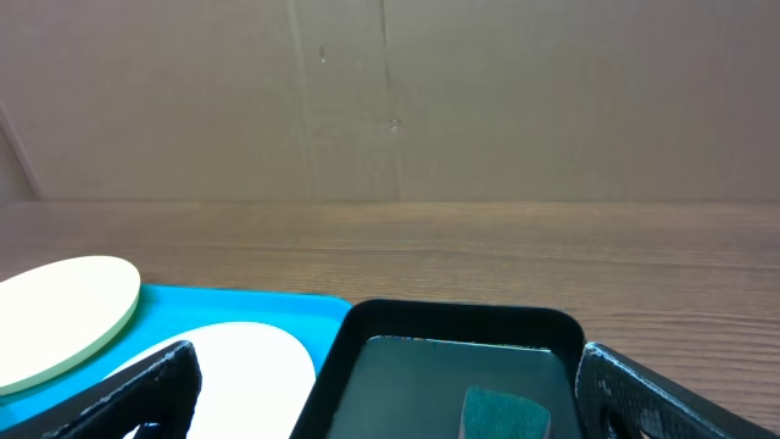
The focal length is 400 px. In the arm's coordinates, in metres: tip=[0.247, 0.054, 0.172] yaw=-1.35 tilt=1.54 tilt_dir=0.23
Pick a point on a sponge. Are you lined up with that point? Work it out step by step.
Sponge: at (506, 416)
Going straight down, the gripper lands: below the picture
Gap right in the picture ≈ 0.059 m
Gap up in the picture ≈ 0.099 m
Picture right, in the arm's axes = (cos(yaw), sin(yaw)) = (cos(-1.35), sin(-1.35)) = (0.219, -0.976)
Picture up, in the arm's axes = (-sin(yaw), cos(yaw)) = (0.976, 0.219)
Move = gap right × picture right + gap up × picture up = 0.059 × (0.219, -0.976) + 0.099 × (0.976, 0.219) = (0.110, -0.036) m
New position = tip + move = (0.247, 0.054) + (0.110, -0.036) = (0.357, 0.018) m
Distance to move = √(0.110² + (-0.036)²) = 0.116 m
Lined up (within 0.02 m)? 0.116 ≥ 0.02, so no
